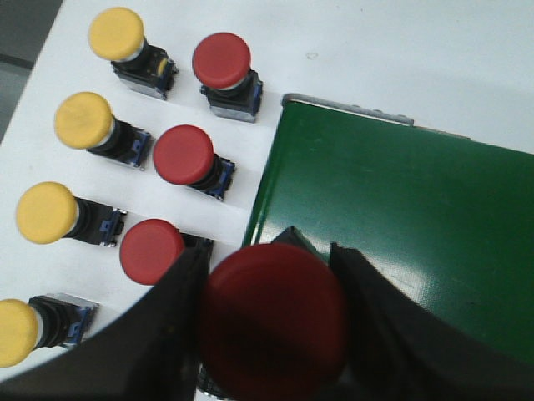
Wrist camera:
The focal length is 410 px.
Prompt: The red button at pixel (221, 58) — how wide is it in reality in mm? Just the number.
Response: 36

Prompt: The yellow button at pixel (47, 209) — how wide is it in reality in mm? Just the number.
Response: 38

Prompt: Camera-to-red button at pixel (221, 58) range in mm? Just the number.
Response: 261

